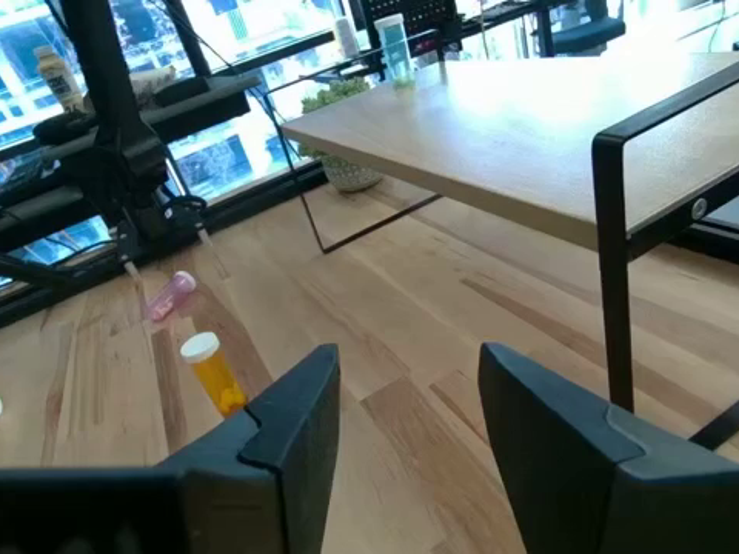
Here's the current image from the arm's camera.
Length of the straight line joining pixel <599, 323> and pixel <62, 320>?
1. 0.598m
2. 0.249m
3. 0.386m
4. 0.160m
1

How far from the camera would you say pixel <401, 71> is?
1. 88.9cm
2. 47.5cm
2

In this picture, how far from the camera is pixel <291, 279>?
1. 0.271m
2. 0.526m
2

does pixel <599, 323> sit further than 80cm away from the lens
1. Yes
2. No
2

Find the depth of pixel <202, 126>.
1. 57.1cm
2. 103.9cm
2

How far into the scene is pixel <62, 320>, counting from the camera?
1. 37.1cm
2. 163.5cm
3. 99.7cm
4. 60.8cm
4

